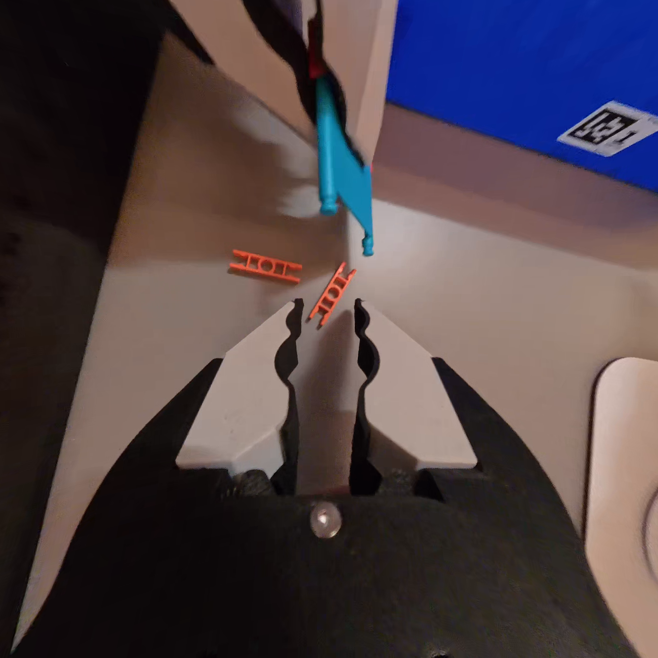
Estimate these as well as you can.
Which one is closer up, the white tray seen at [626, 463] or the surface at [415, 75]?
The surface at [415, 75] is the nearer one.
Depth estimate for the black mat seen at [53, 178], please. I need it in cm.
Depth: 12.4 centimetres.
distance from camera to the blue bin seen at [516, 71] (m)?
Its depth is about 0.137 metres.
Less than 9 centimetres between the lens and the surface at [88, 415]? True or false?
false
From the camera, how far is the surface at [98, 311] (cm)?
Somewhere near 14.0 centimetres.
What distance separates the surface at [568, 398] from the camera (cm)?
18.4 centimetres.
